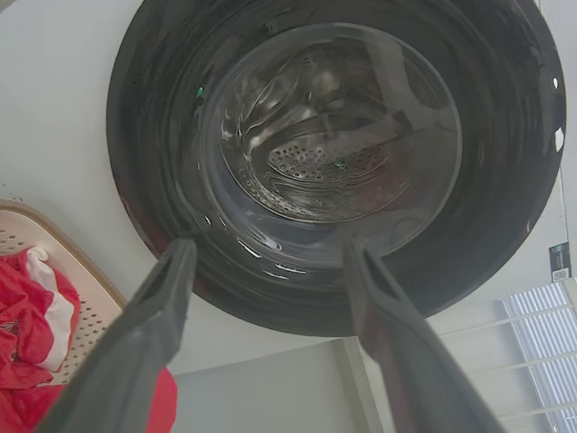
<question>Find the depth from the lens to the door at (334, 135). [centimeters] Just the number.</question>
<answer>48.1</answer>
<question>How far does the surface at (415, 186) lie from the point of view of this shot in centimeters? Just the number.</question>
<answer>47.3</answer>
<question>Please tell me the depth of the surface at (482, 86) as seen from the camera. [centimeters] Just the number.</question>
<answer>37.0</answer>
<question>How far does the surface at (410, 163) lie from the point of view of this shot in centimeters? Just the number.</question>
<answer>46.6</answer>
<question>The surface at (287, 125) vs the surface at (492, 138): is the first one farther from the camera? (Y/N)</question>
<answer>Y</answer>
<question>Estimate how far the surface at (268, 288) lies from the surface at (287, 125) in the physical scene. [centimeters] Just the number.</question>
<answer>21.9</answer>
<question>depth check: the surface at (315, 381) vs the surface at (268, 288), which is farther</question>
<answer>surface at (315, 381)</answer>
